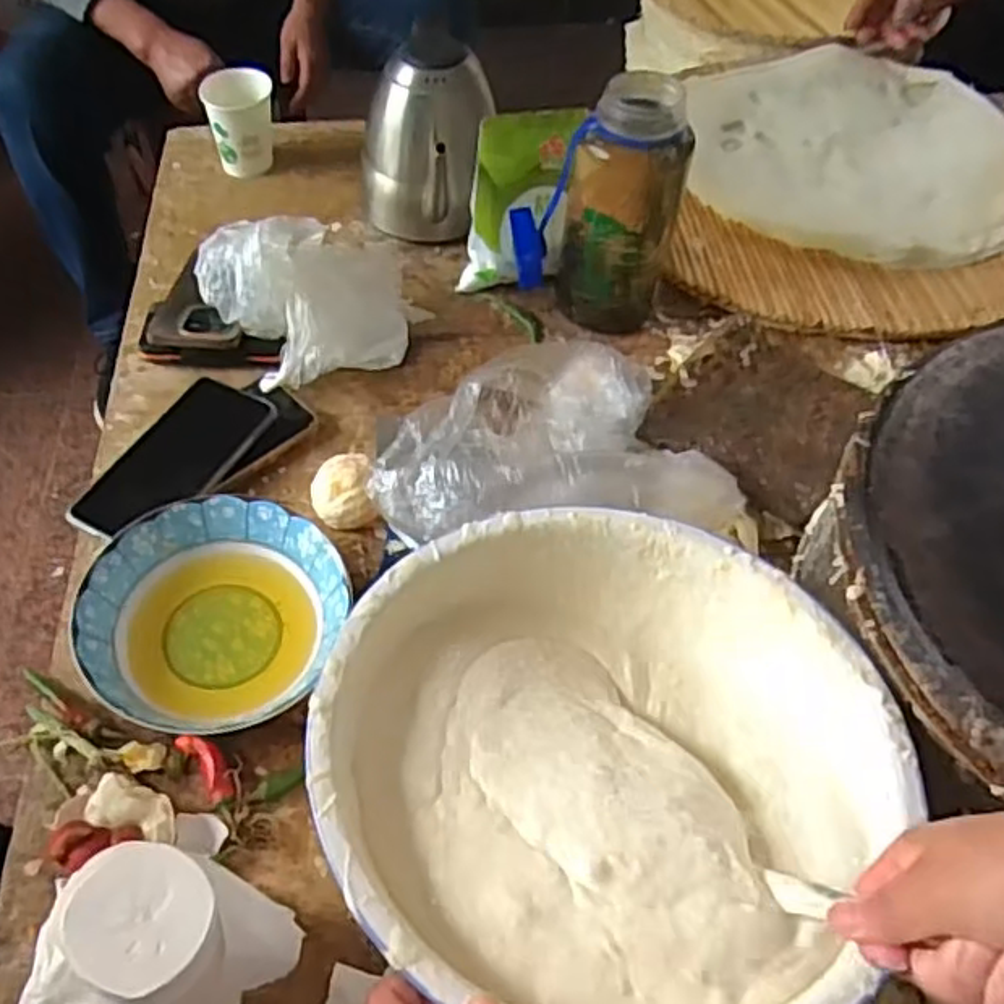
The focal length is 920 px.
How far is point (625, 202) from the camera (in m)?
0.68
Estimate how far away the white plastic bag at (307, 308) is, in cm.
76.2
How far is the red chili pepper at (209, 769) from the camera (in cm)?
55.5
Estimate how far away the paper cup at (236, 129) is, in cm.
94.8
